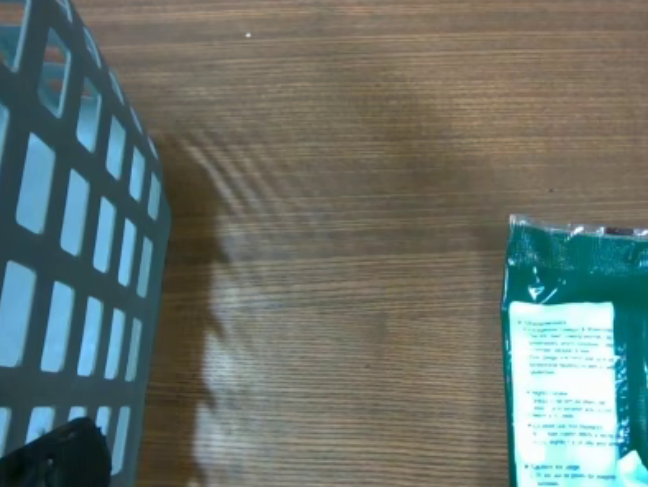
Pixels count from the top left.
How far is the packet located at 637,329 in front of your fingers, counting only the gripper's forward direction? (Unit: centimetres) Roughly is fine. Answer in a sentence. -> Along the gripper's pointing direction, the packet located at 637,329 lies ahead of the fingertips by 15 cm.
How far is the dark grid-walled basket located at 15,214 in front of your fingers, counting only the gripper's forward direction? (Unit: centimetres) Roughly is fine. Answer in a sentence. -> Along the gripper's pointing direction, the dark grid-walled basket located at 15,214 lies ahead of the fingertips by 6 cm.
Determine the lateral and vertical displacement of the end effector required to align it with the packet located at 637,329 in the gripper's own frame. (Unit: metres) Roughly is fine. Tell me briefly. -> It's 0.12 m to the right and 0.08 m down.
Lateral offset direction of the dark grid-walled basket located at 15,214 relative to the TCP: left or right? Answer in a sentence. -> Compared with the jaws, the dark grid-walled basket located at 15,214 is off to the left.
